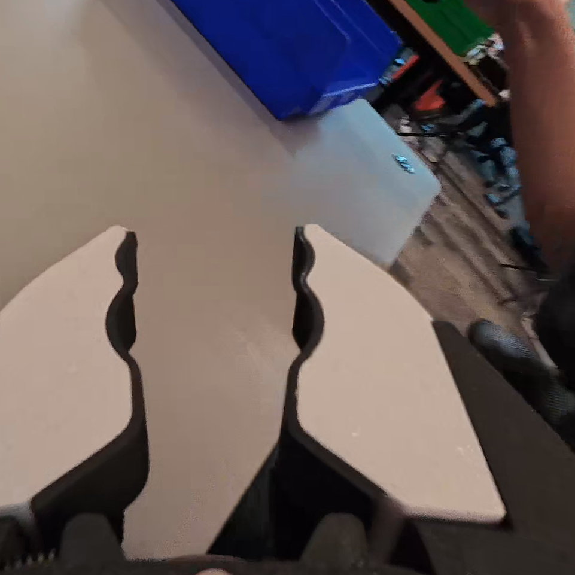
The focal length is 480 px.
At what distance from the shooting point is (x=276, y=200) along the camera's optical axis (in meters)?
0.40

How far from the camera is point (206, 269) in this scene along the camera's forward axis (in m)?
0.29

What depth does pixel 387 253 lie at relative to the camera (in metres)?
0.49

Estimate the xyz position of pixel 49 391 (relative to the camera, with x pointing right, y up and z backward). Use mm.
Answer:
(-38, -16, -73)

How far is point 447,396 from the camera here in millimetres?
82

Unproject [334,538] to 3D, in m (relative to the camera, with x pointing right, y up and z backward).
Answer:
(0.005, -0.030, -0.060)

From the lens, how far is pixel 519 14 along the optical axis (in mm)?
464

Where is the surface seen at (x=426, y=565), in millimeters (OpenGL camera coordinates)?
(16, -33, -62)

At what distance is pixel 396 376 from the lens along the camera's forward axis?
0.08 meters

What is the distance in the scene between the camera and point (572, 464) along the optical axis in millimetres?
74

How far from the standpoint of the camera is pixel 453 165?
3966 mm

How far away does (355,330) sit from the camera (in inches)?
3.65
